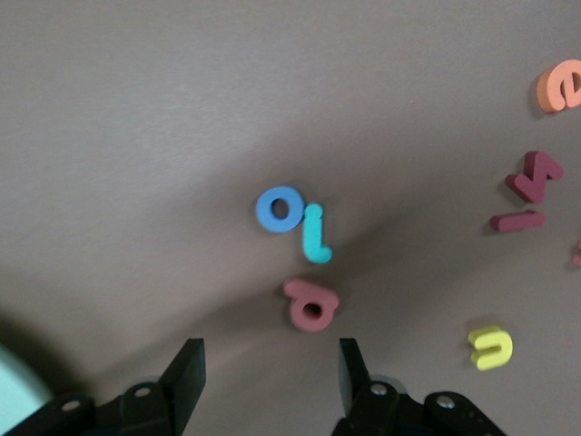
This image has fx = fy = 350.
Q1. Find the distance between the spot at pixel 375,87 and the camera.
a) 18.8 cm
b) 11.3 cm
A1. a) 18.8 cm

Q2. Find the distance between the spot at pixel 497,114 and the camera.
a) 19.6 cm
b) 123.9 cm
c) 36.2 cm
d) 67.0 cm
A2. a) 19.6 cm

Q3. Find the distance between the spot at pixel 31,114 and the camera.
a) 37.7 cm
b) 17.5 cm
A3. b) 17.5 cm

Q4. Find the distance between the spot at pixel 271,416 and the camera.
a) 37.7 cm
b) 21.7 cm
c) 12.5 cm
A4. b) 21.7 cm

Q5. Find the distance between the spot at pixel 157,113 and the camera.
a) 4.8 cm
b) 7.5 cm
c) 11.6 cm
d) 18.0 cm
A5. d) 18.0 cm

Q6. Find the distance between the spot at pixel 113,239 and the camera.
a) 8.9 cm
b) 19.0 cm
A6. b) 19.0 cm

